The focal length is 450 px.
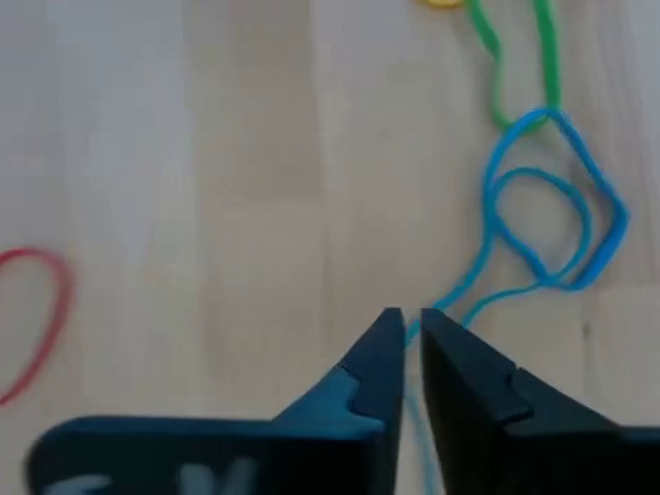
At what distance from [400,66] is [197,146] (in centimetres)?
8.0

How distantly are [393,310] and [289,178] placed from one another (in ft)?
0.251

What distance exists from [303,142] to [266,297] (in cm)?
5.8

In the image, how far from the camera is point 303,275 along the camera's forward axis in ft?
0.535

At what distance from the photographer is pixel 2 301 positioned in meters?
0.166

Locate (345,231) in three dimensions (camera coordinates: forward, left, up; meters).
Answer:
(0.163, -0.006, 0.006)

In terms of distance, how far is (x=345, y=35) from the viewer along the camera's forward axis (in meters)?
0.165

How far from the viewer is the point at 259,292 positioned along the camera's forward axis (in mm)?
163

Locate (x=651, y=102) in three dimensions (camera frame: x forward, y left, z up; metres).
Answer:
(0.161, -0.122, 0.055)

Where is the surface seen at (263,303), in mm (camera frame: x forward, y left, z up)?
(163, 24, -20)

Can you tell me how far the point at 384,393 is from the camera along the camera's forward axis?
0.064 m

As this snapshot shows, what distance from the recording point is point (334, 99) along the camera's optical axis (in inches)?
6.46

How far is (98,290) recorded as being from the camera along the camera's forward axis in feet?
0.541

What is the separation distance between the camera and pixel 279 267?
0.163m

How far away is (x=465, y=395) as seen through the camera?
0.068 metres

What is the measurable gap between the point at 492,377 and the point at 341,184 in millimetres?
107

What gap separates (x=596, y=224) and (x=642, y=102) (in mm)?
50

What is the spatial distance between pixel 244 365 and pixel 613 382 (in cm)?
13.8
